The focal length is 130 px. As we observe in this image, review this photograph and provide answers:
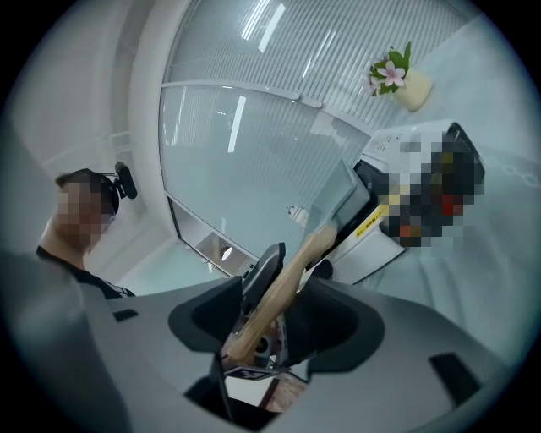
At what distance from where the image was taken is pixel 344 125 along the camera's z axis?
40.8cm

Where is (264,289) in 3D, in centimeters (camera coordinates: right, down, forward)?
(-1.0, 9.4, 14.8)

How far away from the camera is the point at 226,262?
345.6 centimetres

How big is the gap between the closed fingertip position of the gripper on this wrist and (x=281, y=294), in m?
0.045

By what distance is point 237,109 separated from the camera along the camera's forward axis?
1.746ft

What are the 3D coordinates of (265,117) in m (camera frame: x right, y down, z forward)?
(-0.030, -0.461, 0.511)

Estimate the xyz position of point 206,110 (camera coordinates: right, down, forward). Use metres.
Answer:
(-0.397, -0.636, 0.591)

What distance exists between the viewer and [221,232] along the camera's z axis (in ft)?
3.716

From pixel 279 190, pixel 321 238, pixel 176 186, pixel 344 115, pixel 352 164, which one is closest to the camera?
pixel 321 238

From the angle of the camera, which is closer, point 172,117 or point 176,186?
point 172,117

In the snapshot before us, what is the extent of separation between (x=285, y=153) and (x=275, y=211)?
1.108 ft

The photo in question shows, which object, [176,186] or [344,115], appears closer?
[344,115]

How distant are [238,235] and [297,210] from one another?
0.641 m

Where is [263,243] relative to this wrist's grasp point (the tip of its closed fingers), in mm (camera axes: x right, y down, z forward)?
(-62, 167, 848)

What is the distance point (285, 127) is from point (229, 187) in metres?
0.507

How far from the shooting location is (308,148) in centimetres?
51.6

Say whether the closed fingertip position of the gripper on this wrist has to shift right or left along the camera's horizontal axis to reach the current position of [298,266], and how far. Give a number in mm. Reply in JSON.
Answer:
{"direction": "right", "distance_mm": 39}

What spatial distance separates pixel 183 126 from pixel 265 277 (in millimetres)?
1121

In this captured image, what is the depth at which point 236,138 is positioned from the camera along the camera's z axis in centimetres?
62.1

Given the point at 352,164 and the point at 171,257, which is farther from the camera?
the point at 171,257

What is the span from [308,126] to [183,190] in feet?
3.931

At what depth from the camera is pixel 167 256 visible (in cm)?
159.7

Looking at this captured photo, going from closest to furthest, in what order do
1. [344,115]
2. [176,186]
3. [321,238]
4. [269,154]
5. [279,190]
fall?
[321,238] < [344,115] < [269,154] < [279,190] < [176,186]

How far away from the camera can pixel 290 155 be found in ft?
1.855

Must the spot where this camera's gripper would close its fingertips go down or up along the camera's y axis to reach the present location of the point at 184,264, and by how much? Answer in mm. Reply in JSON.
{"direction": "down", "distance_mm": 685}

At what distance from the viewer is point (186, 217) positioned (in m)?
1.736

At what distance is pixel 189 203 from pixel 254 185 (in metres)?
0.820
